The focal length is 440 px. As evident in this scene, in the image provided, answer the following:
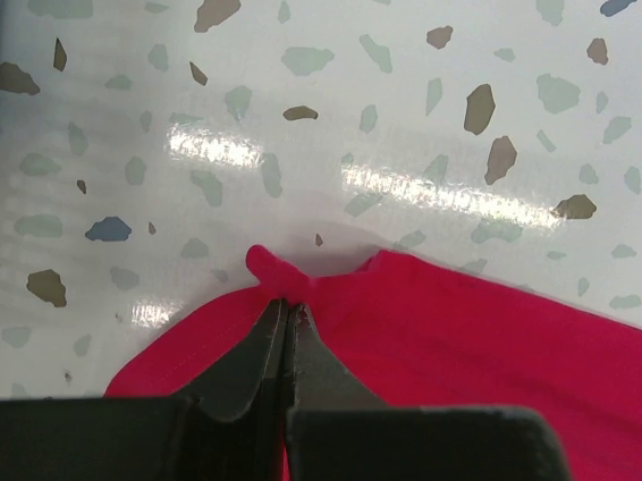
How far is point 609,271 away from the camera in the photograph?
19.8cm

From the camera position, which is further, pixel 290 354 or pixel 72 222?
pixel 72 222

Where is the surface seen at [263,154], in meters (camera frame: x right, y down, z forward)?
(-0.024, -0.036, 0.186)

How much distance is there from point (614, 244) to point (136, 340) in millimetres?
217

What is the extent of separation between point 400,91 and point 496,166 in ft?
0.170

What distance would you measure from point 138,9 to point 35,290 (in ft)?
0.422

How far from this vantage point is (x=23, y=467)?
0.098 feet

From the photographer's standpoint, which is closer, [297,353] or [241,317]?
[297,353]

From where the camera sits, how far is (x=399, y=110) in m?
0.185

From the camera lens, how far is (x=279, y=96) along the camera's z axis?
0.183 m

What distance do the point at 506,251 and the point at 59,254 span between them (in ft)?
0.644

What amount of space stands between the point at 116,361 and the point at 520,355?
18.1 centimetres

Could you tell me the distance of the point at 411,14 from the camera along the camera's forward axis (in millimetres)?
179

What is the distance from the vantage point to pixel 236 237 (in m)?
0.191

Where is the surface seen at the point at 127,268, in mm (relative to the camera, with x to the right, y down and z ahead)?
(-85, 12, 192)

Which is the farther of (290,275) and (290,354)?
(290,275)

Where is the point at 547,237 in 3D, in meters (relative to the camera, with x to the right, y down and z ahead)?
(0.099, -0.001, 0.195)

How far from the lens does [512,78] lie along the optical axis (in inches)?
7.26

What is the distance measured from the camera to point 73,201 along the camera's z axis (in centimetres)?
18.7

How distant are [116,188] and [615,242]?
0.219 m

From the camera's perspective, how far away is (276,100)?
183mm
